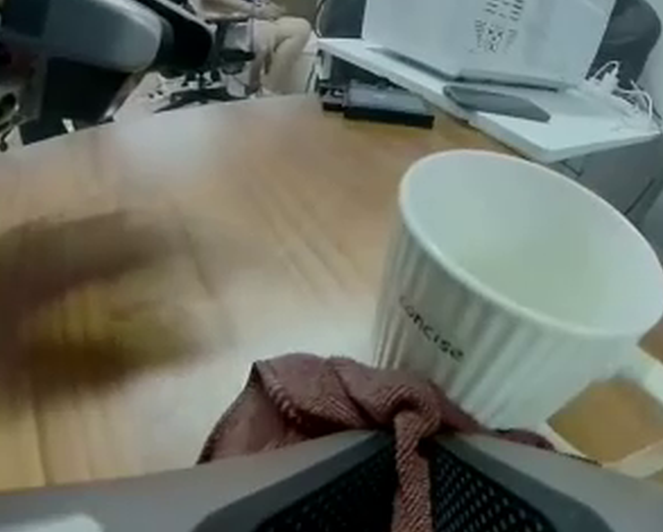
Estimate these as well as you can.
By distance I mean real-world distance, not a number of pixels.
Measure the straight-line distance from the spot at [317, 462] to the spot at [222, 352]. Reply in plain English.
roughly 10.0 centimetres
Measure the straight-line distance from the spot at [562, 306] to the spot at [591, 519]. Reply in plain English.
roughly 9.7 centimetres
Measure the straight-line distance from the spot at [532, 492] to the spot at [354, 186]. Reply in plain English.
roughly 25.7 centimetres
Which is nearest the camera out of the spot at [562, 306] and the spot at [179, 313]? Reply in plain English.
The spot at [562, 306] is nearer.
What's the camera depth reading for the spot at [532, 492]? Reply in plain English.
I'd say 5.6 centimetres.
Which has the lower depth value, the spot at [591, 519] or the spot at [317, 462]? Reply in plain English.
The spot at [591, 519] is closer.
